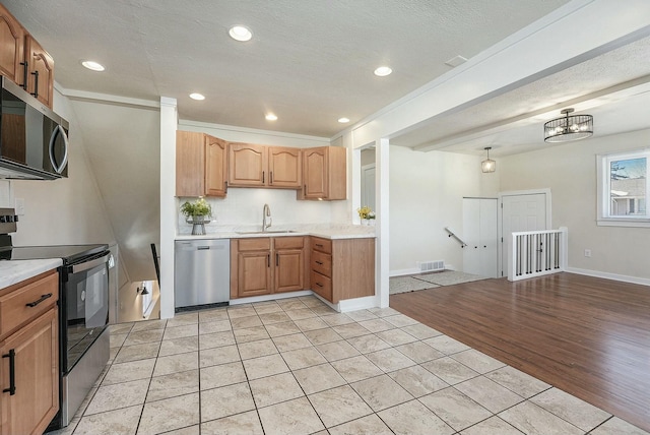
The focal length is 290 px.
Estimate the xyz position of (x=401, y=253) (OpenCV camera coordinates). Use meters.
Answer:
(1.49, 0.70, 5.62)

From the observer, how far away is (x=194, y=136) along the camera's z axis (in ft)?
11.7

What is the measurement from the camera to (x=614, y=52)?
2367 mm

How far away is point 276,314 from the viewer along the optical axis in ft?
11.2

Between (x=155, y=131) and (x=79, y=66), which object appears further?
(x=155, y=131)

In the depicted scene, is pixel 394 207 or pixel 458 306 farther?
pixel 394 207

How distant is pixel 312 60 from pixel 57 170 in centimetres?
206

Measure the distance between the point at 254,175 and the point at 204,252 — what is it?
127cm

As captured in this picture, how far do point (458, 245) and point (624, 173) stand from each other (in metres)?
2.92

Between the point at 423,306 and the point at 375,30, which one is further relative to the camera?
the point at 423,306

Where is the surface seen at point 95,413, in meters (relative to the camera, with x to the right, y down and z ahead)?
(-1.36, 1.16, 1.71)

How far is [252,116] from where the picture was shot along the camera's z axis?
386cm

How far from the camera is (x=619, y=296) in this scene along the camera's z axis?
4012 mm

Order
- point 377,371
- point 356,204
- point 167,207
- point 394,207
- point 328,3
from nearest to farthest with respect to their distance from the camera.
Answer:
point 328,3
point 377,371
point 167,207
point 356,204
point 394,207

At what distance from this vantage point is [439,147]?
5.50 meters

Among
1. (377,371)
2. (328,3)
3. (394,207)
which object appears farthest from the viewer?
(394,207)

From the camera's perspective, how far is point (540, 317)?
327 centimetres

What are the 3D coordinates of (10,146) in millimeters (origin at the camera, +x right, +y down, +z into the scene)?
(-1620, -364, 1488)

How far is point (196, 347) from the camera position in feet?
8.47

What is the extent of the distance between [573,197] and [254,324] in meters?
6.21

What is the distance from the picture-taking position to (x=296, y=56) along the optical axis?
7.96ft

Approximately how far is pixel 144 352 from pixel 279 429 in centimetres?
157

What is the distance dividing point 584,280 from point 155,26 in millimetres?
6790
